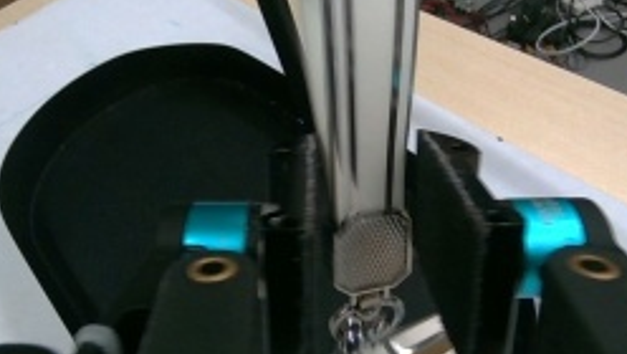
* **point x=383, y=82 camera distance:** 0.088 m.
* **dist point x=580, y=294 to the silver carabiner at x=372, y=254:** 0.041 m.
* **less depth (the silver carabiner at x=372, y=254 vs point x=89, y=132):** The silver carabiner at x=372, y=254.
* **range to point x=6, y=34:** 0.460 m.
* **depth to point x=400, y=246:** 0.098 m.
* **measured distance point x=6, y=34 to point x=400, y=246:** 0.475 m.
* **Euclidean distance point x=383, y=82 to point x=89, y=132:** 0.298 m.
